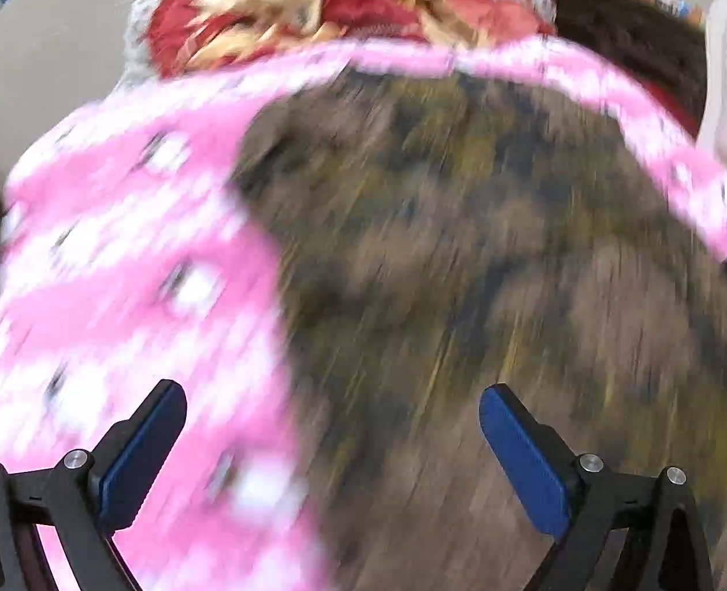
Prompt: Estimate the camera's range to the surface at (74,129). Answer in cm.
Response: About 24.7 cm.

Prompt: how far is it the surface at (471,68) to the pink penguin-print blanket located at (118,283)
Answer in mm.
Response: It comes to 497 mm.

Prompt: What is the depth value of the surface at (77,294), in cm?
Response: It's roughly 20.6 cm from the lens.

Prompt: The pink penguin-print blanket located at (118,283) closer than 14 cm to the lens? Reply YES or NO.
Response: NO.

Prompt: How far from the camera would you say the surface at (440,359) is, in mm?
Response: The surface at (440,359) sits about 193 mm away.

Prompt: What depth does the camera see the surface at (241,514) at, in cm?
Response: Roughly 14.8 cm.

